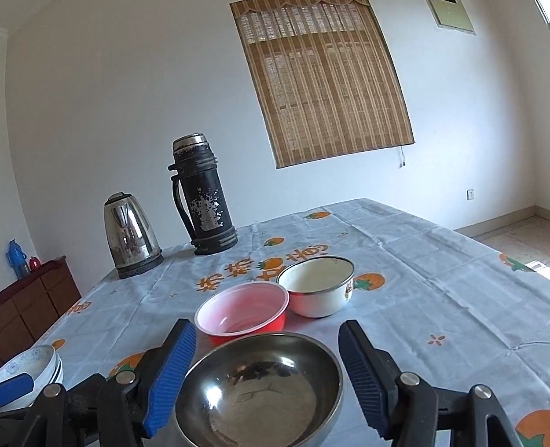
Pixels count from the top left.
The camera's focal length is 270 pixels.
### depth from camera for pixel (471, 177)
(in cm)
205.8 cm

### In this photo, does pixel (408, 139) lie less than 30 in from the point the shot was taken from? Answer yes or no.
no

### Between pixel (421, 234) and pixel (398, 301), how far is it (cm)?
25.2 cm

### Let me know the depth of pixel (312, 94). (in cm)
191.9 cm

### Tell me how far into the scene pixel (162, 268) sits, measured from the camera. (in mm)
718 mm

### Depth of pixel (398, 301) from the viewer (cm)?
32.1 cm

